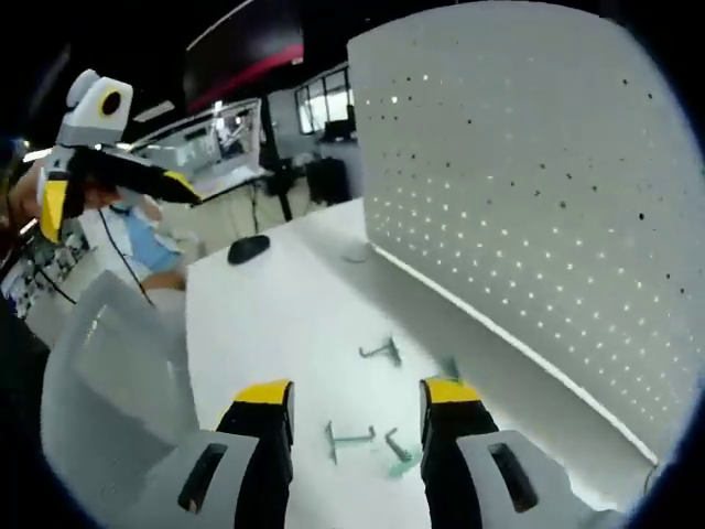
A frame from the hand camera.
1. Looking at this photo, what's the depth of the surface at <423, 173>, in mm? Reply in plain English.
Close to 254 millimeters.
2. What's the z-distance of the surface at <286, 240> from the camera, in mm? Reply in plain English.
Around 489 millimeters.
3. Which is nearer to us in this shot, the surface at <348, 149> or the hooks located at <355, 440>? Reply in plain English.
Looks like the hooks located at <355, 440>.
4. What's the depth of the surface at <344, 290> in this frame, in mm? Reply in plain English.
It's 345 millimeters away.
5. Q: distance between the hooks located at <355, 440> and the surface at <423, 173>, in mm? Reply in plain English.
The distance is about 296 millimeters.
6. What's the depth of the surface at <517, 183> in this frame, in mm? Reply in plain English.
It's 164 millimeters away.
